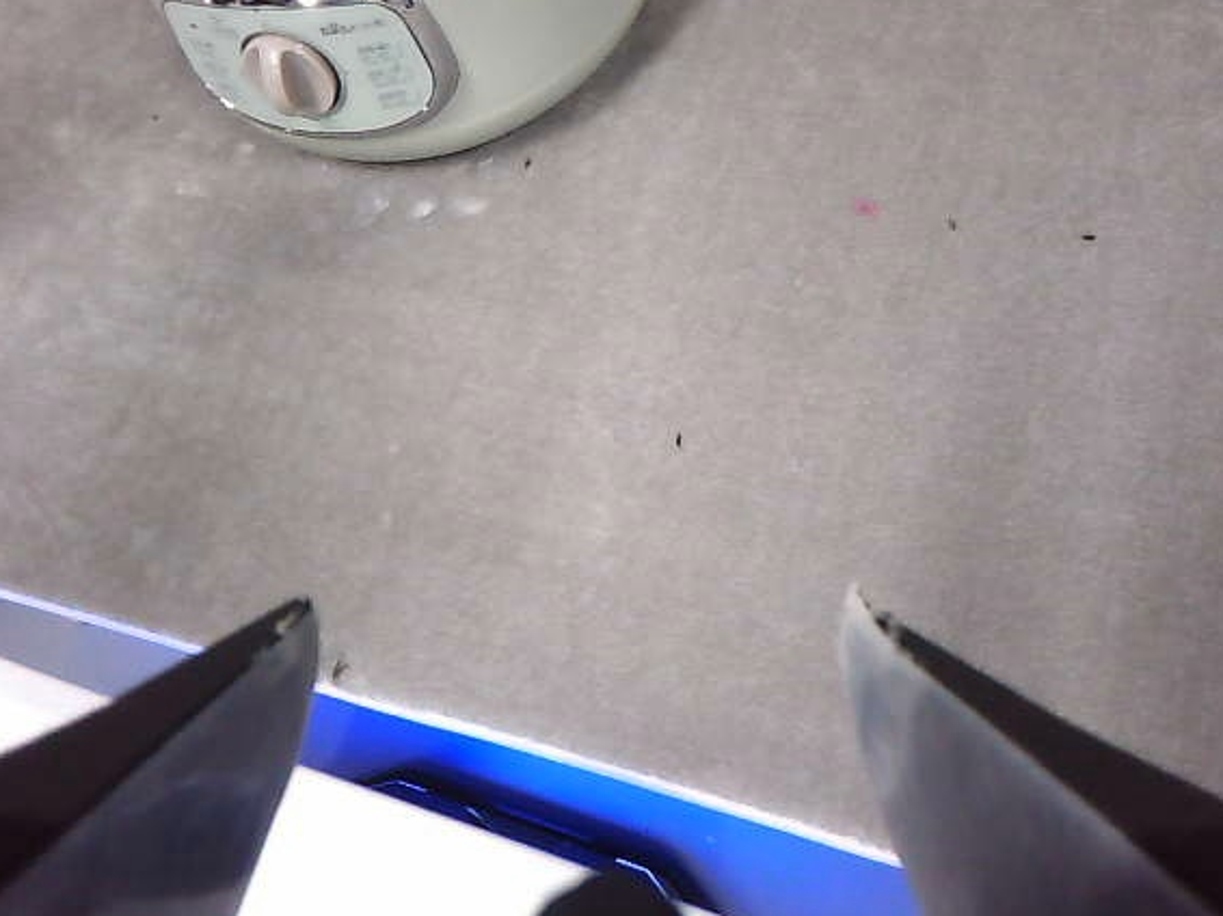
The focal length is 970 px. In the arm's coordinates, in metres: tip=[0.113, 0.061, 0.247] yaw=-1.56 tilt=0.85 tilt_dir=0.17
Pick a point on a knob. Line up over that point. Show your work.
Knob: pixel (288, 70)
Going straight down, the gripper lands at: (715, 830)
Gap right in the picture ≈ -0.150 m
Gap up in the picture ≈ 0.273 m
Picture right, in the arm's axes = (cos(yaw), sin(yaw)) = (cos(-1.56), sin(-1.56)) = (0.011, -1.000)
Picture up, in the arm's axes = (-sin(yaw), cos(yaw)) = (1.000, 0.011)
Move = gap right × picture right + gap up × picture up = -0.150 × (0.011, -1.000) + 0.273 × (1.000, 0.011) = (0.271, 0.153) m
Goal = tip + move = (0.113, 0.061) + (0.271, 0.153) = (0.384, 0.214) m
Length of the move = √(0.271² + 0.153²) = 0.311 m
Lined up before the move (within 0.02 m)? 0.311 ≥ 0.02, so no
